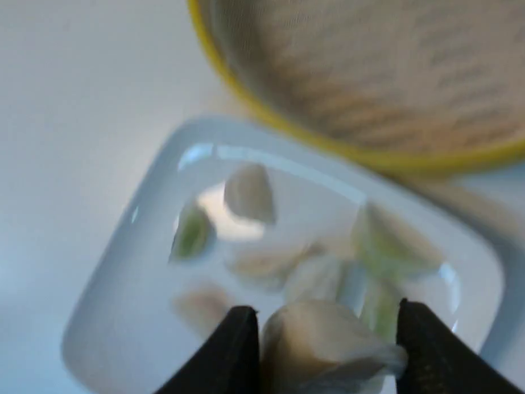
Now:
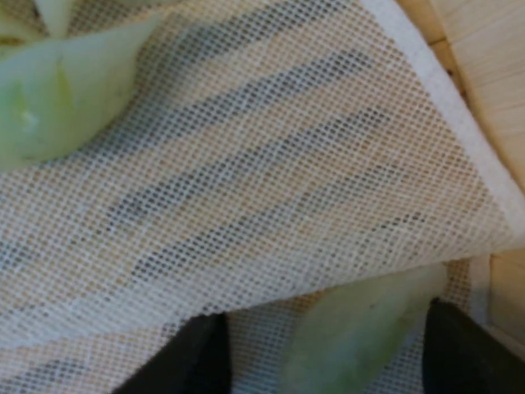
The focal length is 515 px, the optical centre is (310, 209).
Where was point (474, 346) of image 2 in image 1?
on the gripper
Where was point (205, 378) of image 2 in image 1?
on the gripper
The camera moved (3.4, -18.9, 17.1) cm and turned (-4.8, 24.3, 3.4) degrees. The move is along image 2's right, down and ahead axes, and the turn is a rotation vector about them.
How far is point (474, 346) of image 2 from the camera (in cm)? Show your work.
Match in image 1: it moves with the camera, so can't triangulate
Depth ≈ 9.3 cm
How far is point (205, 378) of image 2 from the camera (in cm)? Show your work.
Match in image 1: it moves with the camera, so can't triangulate
Depth ≈ 9.6 cm
